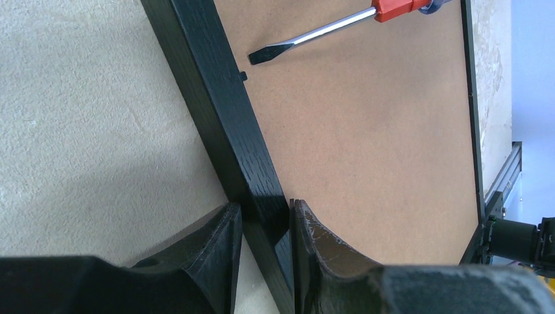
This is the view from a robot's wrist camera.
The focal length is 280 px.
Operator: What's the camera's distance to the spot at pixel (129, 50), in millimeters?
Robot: 117 mm
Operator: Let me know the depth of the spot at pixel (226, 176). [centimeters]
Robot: 14.0 cm
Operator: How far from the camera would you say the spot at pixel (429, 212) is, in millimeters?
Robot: 289 mm
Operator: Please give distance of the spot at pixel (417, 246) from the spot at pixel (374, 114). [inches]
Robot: 6.0 in
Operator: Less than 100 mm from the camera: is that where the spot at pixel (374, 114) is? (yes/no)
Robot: No
